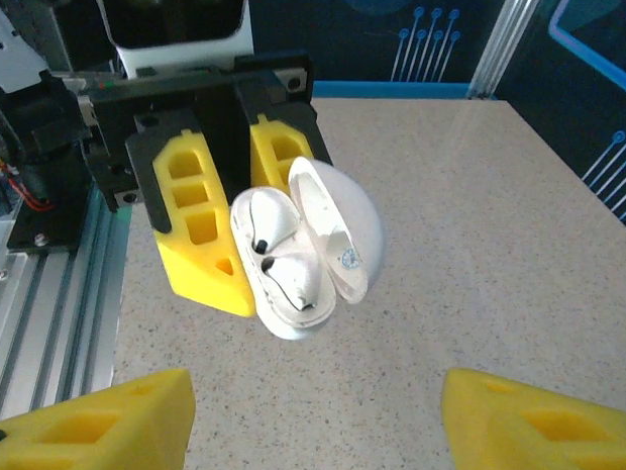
**Question:** 60 centimetres — is pixel column 88, row 210 closer than that to the camera?
**Answer:** yes

**Question:** How far is pixel column 463, row 409 from me, looking through this camera?
**Answer:** 8.1 centimetres

**Question:** How much deeper does pixel column 583, row 152 sit in the image than pixel column 568, row 236?
**Answer:** 10.0 centimetres

**Question:** So how far is pixel column 463, row 409 from pixel column 88, row 210?
**Answer:** 51.4 centimetres

**Question:** Which sits further from the lens, pixel column 6, row 384 or pixel column 186, row 426?
**Answer:** pixel column 6, row 384

